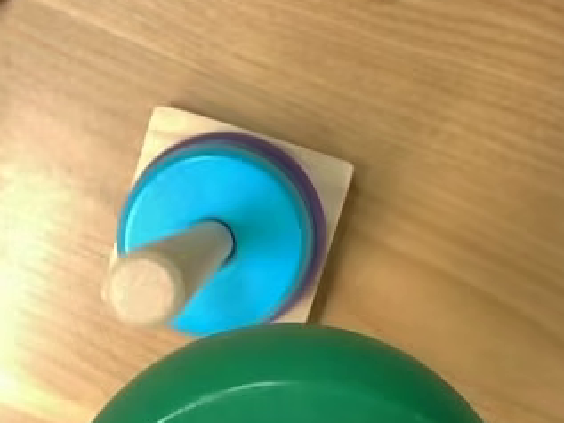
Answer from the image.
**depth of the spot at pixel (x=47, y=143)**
roughly 11.7 in

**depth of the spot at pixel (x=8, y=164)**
roughly 11.7 in

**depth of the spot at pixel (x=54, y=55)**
roughly 11.6 in

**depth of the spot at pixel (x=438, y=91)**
roughly 11.7 in

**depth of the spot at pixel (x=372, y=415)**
roughly 2.9 in

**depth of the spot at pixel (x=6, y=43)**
roughly 11.6 in

